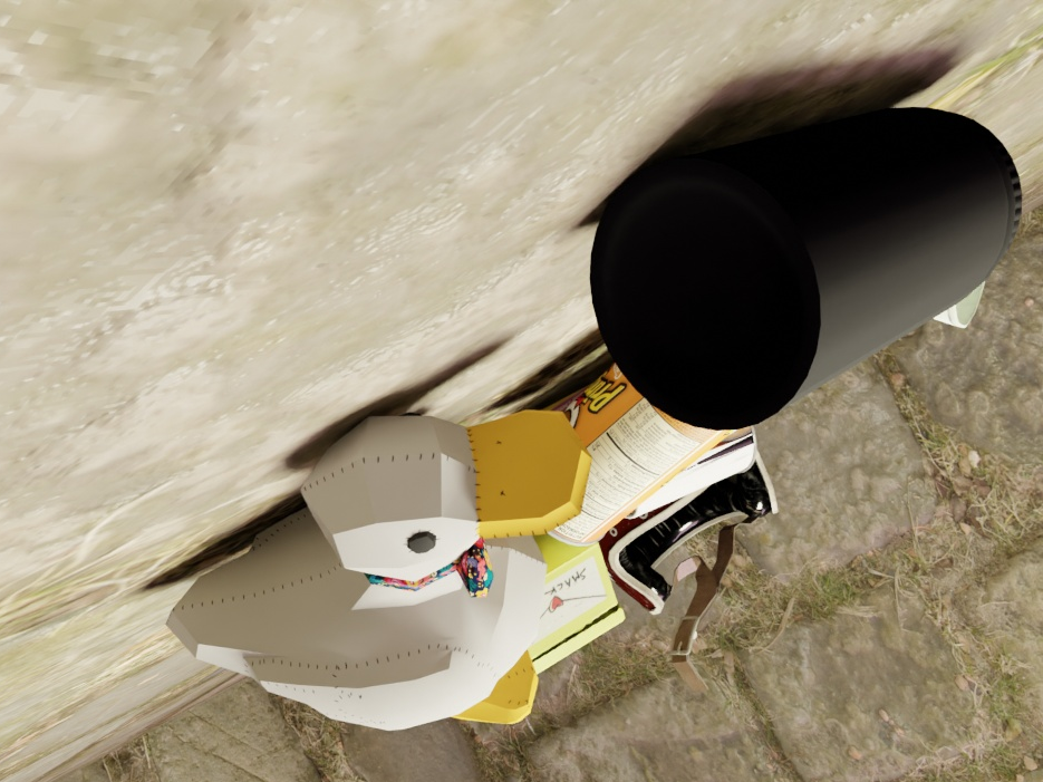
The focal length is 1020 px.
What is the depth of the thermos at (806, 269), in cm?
38.5
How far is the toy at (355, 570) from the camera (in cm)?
53.7
